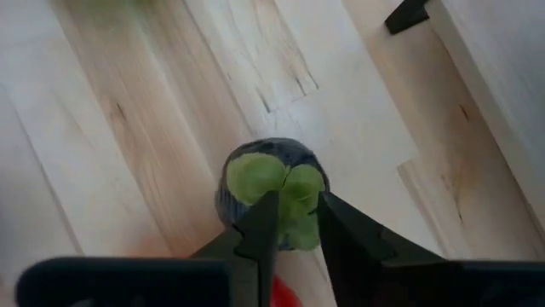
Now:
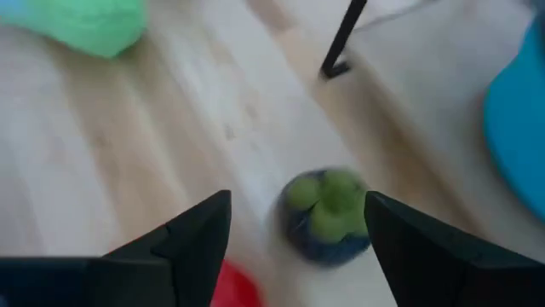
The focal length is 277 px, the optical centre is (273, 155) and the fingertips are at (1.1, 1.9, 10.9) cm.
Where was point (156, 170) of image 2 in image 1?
[182, 149]
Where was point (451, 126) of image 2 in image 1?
out of view
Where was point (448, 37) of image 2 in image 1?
out of view
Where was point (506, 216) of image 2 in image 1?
out of view
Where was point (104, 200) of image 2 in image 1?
[128, 180]
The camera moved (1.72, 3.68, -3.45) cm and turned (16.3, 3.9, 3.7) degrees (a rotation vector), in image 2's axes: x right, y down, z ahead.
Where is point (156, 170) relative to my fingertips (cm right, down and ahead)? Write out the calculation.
Same point in image 1: (182, 149)
Lens distortion: small
Without the rotation = (182, 149) rotated by (-16.3, -3.9, -3.7) degrees = (159, 237)
Shift in y = 237 - 170 = 67 px
Pixels from centre = 237 - 155 = 82 px
Depth = (focal length · move down - pixels from centre · move ahead) / shift = (277 · 3.68 - 82 · (-3.45)) / 67 = (1019.36 - (-282.9)) / 67 = 1302.26 / 67 = 19.4 cm
Right of the camera = (x - centre x) · depth / focal length = (156 - 273) · 19.4 / 277 = -8.2 cm
Down from the camera = (y - centre y) · depth / focal length = (170 - 155) · 19.4 / 277 = 1.1 cm
Offset = (right, down, depth) - fingertips = (-8.2, 1.1, 19.4) - (1.1, 1.9, 10.9) = (-9.3, -0.8, 8.5) cm
Would the fingertips close on that exact spot? no
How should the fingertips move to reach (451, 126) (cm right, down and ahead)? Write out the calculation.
Same point in image 1: out of view, so can't triangulate
Estimated depth ≈ 19.1 cm
Right of the camera ≈ 12.5 cm
Down from the camera ≈ -2.0 cm
Offset = (right, down, depth) - fingertips = (12.5, -2.0, 19.1) - (1.1, 1.9, 10.9) = (11.4, -3.9, 8.2) cm
Would the fingertips close on that exact spot? no
